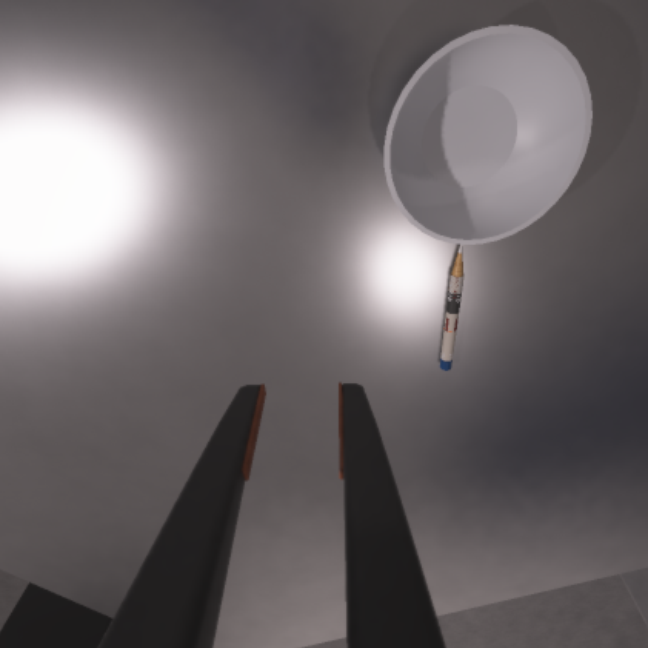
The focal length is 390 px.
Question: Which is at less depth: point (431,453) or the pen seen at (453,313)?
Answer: the pen seen at (453,313)

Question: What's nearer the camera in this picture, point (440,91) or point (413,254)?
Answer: point (440,91)

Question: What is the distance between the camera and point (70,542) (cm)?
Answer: roughly 50.4cm

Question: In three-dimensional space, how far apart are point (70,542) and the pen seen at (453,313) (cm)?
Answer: roughly 53.6cm

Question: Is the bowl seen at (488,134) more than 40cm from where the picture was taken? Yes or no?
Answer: no

